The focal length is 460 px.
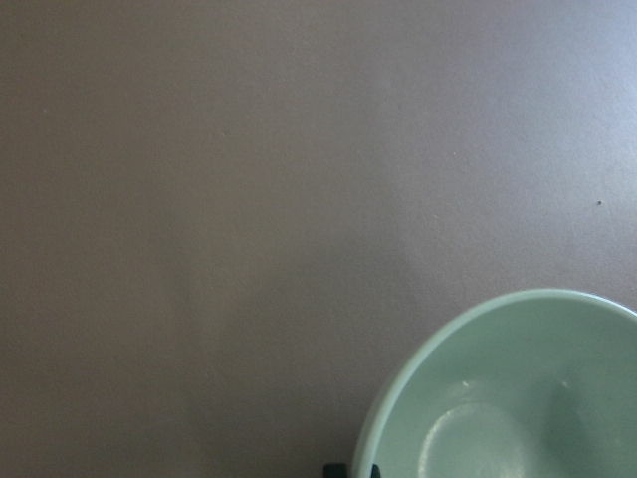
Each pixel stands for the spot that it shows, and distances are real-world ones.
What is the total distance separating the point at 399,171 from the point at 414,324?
7.2cm

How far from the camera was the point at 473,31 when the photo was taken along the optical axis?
255mm

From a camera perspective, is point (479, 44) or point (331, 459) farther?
point (479, 44)

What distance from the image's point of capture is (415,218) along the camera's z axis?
0.221m

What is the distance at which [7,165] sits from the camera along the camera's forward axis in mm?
170

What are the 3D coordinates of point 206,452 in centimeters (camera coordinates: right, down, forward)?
(-4.2, 7.9, 17.4)

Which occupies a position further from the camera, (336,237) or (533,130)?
(533,130)

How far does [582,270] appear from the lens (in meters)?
0.249

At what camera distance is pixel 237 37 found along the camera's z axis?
20.9cm

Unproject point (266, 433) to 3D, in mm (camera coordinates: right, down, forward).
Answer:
(-21, 75, 182)

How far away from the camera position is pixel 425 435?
0.180 meters

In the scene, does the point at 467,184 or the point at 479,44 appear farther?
the point at 479,44

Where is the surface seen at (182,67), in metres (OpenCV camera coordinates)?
(-0.058, -0.075, 0.198)

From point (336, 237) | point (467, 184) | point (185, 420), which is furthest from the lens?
point (467, 184)

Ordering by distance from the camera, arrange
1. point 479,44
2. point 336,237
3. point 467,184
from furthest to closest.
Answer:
point 479,44
point 467,184
point 336,237

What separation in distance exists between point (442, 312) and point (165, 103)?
0.504 ft

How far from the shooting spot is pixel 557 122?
26.3 cm

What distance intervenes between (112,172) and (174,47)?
0.062 metres

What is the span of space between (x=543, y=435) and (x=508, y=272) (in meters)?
0.078

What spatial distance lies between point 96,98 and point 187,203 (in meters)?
0.055

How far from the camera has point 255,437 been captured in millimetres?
181

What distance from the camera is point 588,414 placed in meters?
0.181

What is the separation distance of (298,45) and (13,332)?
167 mm
